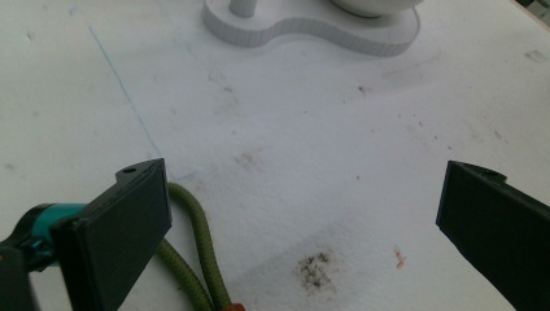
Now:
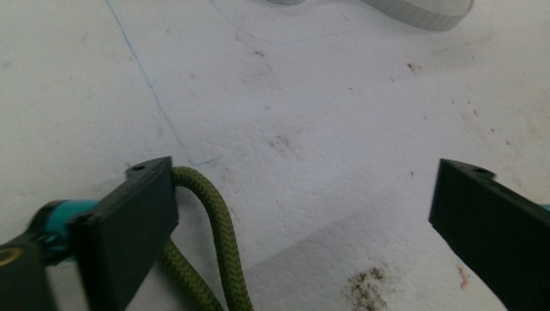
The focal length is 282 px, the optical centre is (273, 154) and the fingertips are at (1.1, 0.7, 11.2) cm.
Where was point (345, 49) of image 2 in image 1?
[303, 80]
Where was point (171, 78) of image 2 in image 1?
[158, 115]
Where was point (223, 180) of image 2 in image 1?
[198, 190]
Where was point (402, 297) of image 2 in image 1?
[345, 275]
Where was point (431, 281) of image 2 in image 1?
[371, 263]
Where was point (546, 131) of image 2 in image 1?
[487, 135]
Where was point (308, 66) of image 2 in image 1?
[269, 96]
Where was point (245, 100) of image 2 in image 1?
[216, 127]
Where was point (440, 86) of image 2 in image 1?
[388, 103]
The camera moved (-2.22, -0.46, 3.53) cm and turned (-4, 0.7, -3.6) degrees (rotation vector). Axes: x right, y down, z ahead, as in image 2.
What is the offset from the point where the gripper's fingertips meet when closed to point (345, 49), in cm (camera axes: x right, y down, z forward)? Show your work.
In image 1: (303, 80)
Lens distortion: small
Corrected for the turn = (303, 80) rotated by (4, -0.7, 3.6) degrees = (305, 61)
Disparity in x = 305 - 345 = -40 px
Pixels from centre = 305 - 273 = 32 px
Depth = (focal length * move right - pixels from centre * move ahead) / disparity = (282 * (-2.22) - 32 * 3.53) / (-40) = (-626.04 - 112.96) / (-40) = -739 / (-40) = 18.5 cm
Right of the camera = (x - centre x) * depth / focal length = (345 - 273) * 18.5 / 282 = 4.7 cm
Down from the camera = (y - centre y) * depth / focal length = (49 - 154) * 18.5 / 282 = -6.9 cm
Offset = (right, down, depth) - fingertips = (4.7, -6.9, 18.5) - (1.1, 0.7, 11.2) = (3.6, -7.6, 7.3) cm
Between the fingers? no
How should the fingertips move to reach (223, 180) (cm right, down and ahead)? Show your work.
In image 1: (198, 190)
Lens distortion: small
Corrected for the turn = (198, 190) rotated by (4, -0.7, 3.6) degrees = (193, 165)
Disparity in x = 193 - 223 = -30 px
Pixels from centre = 193 - 273 = -80 px
Depth = (focal length * move right - pixels from centre * move ahead) / disparity = (282 * (-2.22) - (-80) * 3.53) / (-30) = (-626.04 - (-282.4)) / (-30) = -343.64 / (-30) = 11.5 cm
Right of the camera = (x - centre x) * depth / focal length = (223 - 273) * 11.5 / 282 = -2.0 cm
Down from the camera = (y - centre y) * depth / focal length = (180 - 154) * 11.5 / 282 = 1.1 cm
Offset = (right, down, depth) - fingertips = (-2.0, 1.1, 11.5) - (1.1, 0.7, 11.2) = (-3.1, 0.4, 0.3) cm
Between the fingers? maybe
